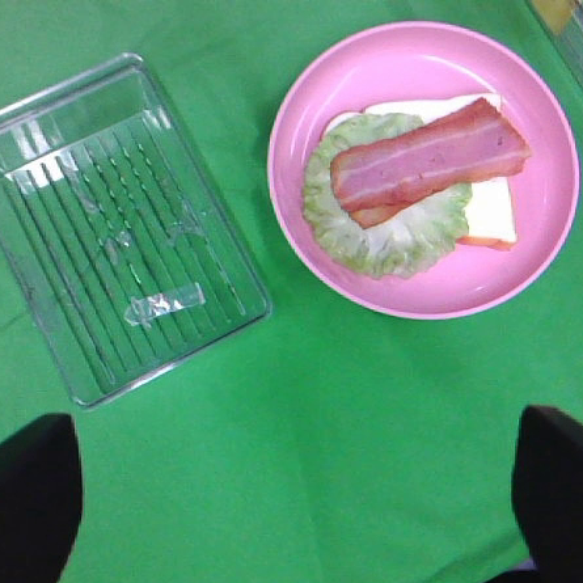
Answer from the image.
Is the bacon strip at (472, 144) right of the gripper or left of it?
right
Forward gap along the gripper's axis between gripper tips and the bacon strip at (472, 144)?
roughly 338 mm
